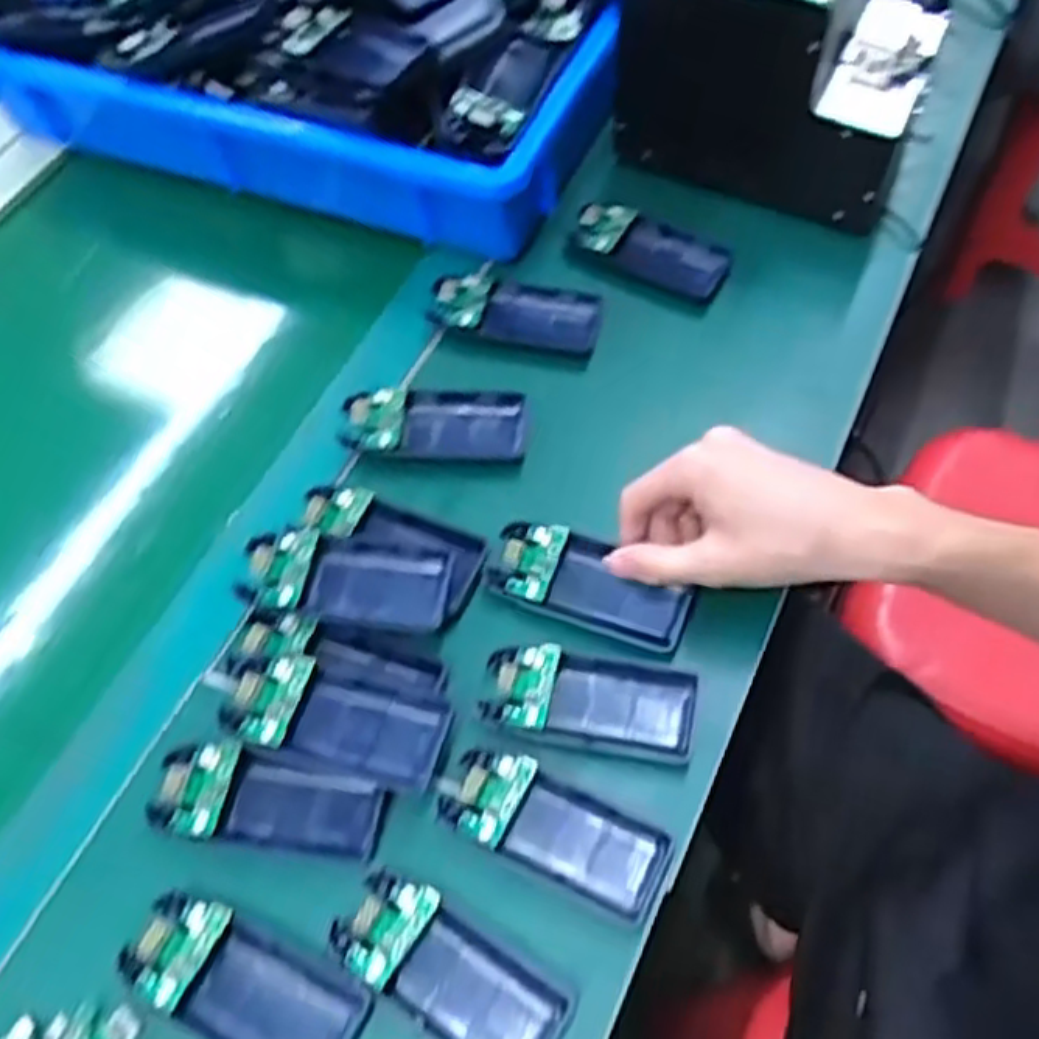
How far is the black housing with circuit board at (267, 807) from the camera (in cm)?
42.4
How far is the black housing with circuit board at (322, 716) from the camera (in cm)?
43.7
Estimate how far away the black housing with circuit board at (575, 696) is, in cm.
44.9
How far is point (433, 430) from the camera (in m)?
0.523
